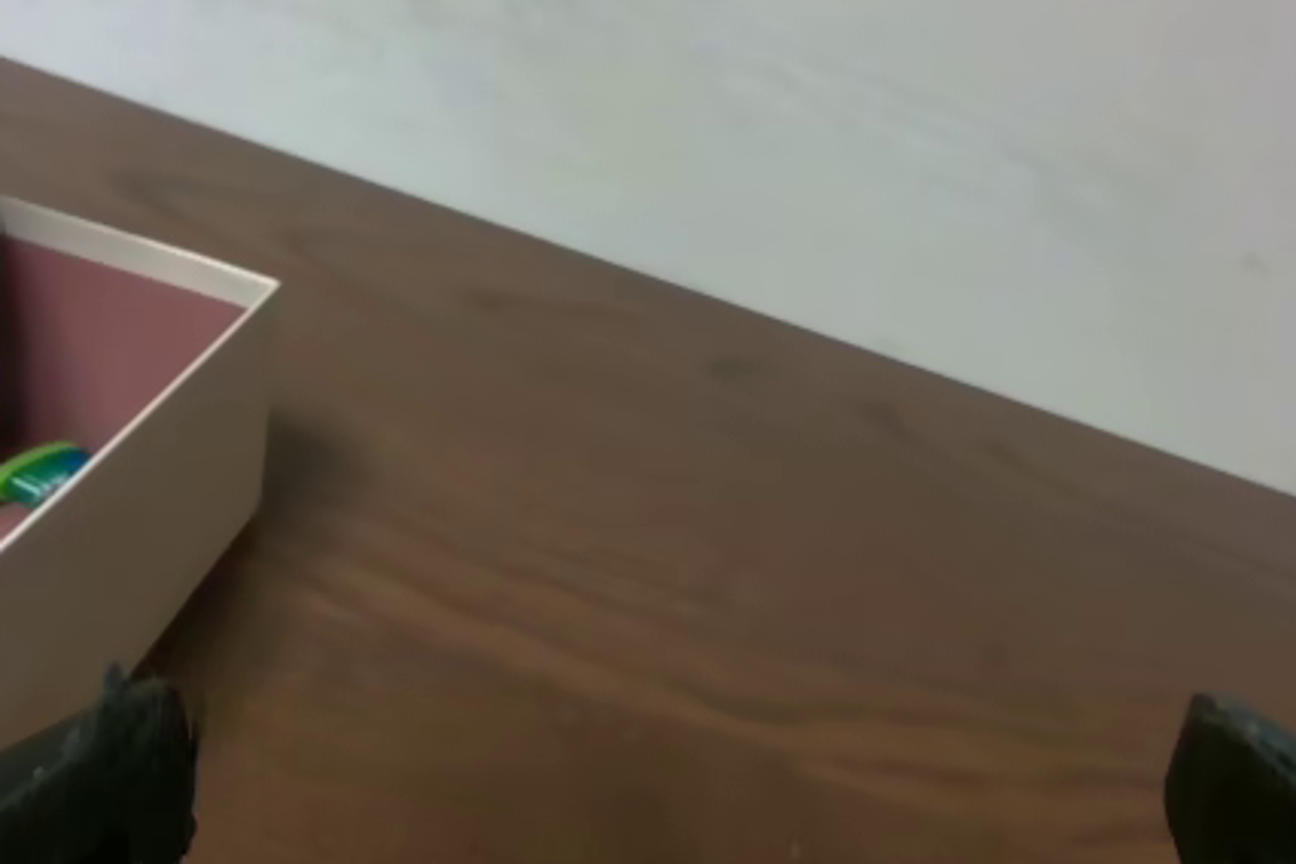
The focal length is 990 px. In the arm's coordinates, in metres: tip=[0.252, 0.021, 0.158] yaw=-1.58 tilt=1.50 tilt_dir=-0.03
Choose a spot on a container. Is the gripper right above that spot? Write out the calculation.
Container: at (111, 546)
Where the gripper would land: below the image
Error right in the image ~ -0.115 m
Error up in the image ~ 0.123 m
Image right, in the arm's axes = (cos(yaw), sin(yaw)) = (cos(-1.58), sin(-1.58)) = (-0.009, -1.000)
Image up, in the arm's axes = (-sin(yaw), cos(yaw)) = (1.000, -0.009)
Move = error right * image right + error up * image up = -0.115 * (-0.009, -1.000) + 0.123 * (1.000, -0.009) = (0.124, 0.114) m
Goal = tip + move = (0.252, 0.021) + (0.124, 0.114) = (0.376, 0.135) m
Length of the move = sqrt(0.124**2 + 0.114**2) = 0.168 m
Lined up (within 0.02 m)? 0.168 >= 0.02, so no
